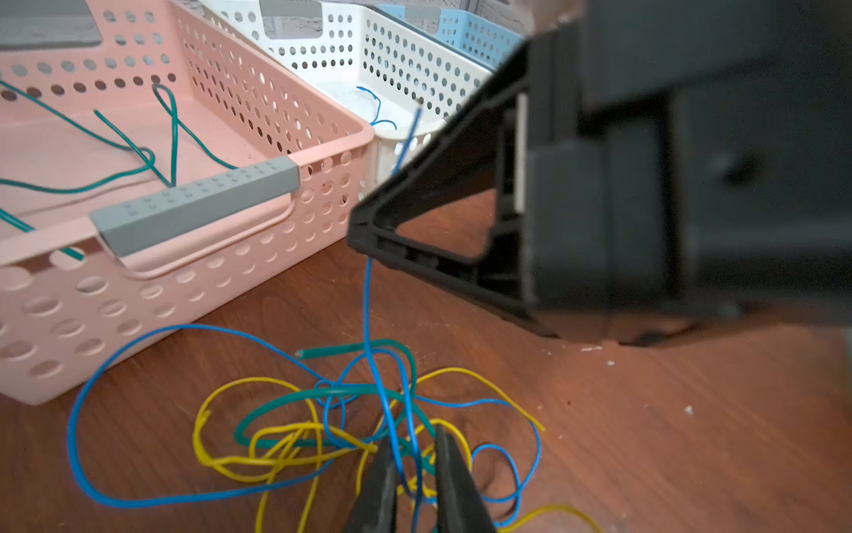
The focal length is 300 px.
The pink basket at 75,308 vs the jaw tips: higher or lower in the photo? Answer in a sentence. In the photo, the pink basket at 75,308 appears higher than the jaw tips.
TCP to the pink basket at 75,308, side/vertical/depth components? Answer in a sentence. Go 139 millimeters left, 22 millimeters up and 39 millimeters forward.
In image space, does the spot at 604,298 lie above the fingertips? Yes.
